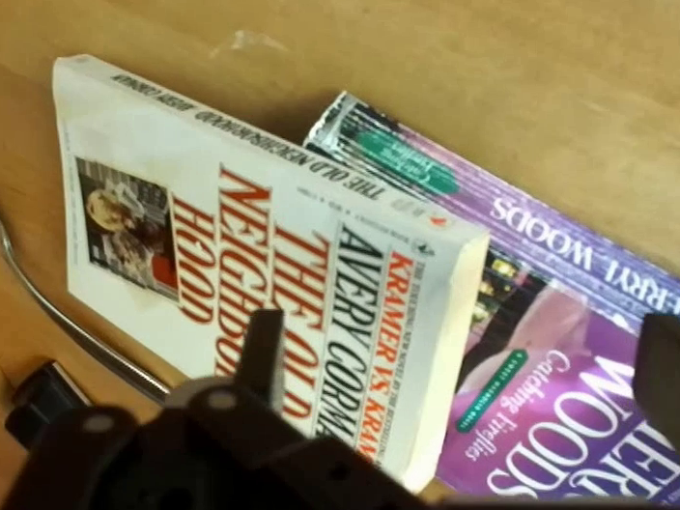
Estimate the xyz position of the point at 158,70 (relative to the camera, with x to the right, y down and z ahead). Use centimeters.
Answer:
(-6.8, -6.9, 26.6)

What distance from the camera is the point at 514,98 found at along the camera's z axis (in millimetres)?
217

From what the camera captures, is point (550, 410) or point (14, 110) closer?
point (550, 410)

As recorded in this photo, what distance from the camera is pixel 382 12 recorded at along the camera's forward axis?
21.9 cm

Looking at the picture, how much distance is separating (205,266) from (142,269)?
1.49 inches

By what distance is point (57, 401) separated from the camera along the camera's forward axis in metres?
0.403

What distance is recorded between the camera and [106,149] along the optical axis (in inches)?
10.03

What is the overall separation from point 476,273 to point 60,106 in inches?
6.67

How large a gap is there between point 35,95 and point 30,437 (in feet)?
0.687

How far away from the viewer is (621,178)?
21.7 cm

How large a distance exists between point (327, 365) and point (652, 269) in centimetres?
10.7

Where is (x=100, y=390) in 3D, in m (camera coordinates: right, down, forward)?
(-0.138, 0.079, 0.406)

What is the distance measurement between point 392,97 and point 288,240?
59 millimetres

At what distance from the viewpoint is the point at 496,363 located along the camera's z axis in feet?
0.784

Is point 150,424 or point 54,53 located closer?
point 150,424

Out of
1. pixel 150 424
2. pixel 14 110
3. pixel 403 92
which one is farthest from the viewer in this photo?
pixel 14 110

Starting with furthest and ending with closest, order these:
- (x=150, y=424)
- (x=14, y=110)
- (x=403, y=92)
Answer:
(x=14, y=110), (x=403, y=92), (x=150, y=424)

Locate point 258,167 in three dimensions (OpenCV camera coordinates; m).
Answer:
(-0.025, -0.027, 0.215)

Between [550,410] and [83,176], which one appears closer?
[550,410]

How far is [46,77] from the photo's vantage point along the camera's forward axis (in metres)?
0.292

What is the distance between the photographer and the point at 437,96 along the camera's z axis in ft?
0.744

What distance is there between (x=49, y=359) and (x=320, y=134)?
269mm

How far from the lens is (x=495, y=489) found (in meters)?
0.262
